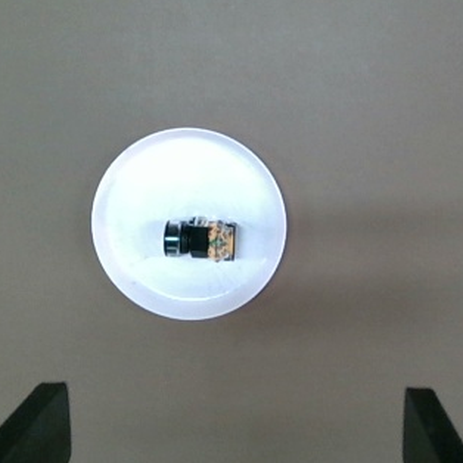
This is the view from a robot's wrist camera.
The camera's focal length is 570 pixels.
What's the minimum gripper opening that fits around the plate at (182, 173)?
185 millimeters
